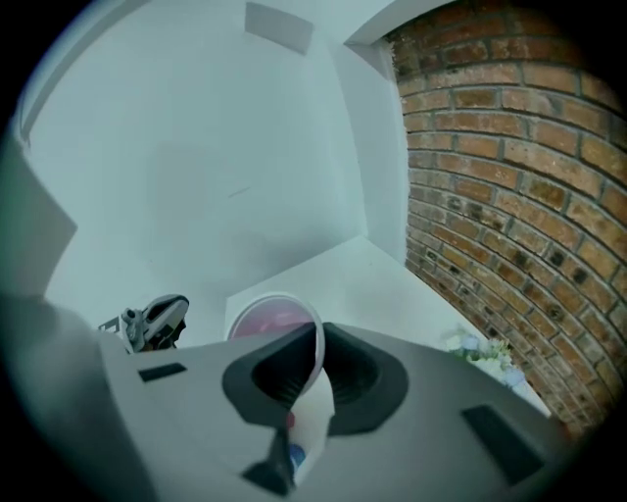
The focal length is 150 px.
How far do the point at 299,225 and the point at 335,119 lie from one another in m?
0.401

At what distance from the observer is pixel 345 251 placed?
1.781 ft

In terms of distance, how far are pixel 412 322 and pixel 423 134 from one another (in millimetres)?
521

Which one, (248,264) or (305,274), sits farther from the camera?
(248,264)

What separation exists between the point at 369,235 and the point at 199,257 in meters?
0.682

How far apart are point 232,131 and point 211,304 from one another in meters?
0.737

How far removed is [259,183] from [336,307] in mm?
466

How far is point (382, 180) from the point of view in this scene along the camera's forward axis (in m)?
0.455

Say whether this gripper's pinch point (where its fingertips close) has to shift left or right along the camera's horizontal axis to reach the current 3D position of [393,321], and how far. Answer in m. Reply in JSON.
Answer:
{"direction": "right", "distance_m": 0.175}

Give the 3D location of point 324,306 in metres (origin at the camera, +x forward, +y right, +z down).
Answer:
(0.389, 0.010, 0.156)

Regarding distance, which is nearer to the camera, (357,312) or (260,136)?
(357,312)

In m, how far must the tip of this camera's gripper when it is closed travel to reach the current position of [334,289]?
0.327

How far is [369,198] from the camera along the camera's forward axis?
475 millimetres

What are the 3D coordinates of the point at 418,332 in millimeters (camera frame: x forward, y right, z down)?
(263, 214, 183)

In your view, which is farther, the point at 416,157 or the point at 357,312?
the point at 416,157

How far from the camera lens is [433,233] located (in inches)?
18.32

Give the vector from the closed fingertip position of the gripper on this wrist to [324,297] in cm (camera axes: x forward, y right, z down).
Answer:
(30.5, 1.7, 8.5)

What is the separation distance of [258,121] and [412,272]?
0.892 metres

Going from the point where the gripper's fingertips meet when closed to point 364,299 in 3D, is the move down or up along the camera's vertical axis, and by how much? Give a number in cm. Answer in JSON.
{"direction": "down", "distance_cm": 7.9}

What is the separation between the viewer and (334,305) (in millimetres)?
383

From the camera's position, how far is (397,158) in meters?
0.427

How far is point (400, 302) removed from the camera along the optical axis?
0.333 metres

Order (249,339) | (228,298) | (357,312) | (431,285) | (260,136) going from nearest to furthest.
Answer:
(249,339) → (357,312) → (260,136) → (228,298) → (431,285)

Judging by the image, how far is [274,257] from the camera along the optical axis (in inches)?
24.18

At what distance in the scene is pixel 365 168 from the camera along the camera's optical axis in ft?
1.365

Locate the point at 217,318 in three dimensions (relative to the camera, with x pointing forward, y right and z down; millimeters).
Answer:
(654, -553, 367)

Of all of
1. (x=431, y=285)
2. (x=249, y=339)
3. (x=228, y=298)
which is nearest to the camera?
(x=249, y=339)
